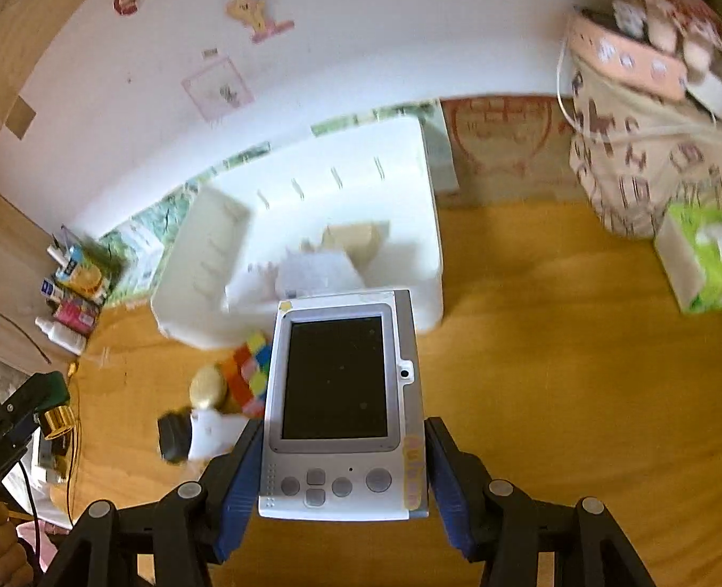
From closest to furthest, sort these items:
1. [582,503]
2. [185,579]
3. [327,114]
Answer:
1. [185,579]
2. [582,503]
3. [327,114]

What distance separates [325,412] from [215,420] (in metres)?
0.247

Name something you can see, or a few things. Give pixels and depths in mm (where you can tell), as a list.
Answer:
- white plastic bin (193, 283): 380 mm
- dark screen (342, 400): 104 mm
- colourful puzzle cube (251, 374): 262 mm
- patterned bag (656, 161)
- round gold-lidded jar (207, 387): 319 mm
- green tissue pack (714, 267)

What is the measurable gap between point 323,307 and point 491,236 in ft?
0.839

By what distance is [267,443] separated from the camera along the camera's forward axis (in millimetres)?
97

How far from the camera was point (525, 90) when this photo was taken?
0.943 ft

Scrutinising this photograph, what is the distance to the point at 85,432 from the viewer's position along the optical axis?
0.383 metres

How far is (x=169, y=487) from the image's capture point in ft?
0.933

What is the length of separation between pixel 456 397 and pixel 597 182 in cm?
27.6

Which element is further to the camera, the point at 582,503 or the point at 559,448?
the point at 559,448

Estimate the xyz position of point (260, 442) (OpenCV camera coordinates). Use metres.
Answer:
(-0.033, 0.048, 0.095)

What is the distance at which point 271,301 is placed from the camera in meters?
0.335

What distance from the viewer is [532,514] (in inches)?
2.22

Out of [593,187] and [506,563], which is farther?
[593,187]

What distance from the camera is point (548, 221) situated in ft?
1.021

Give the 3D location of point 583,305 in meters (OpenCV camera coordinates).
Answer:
(0.206, 0.004, 0.255)

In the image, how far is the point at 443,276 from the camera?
1.036 feet

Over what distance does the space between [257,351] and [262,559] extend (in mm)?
198
